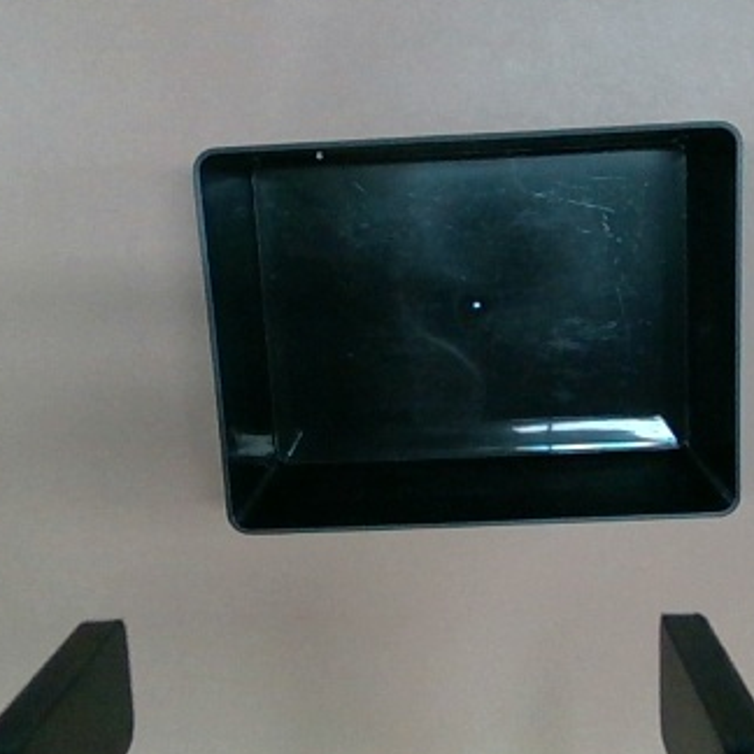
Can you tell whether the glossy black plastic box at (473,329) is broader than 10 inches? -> yes
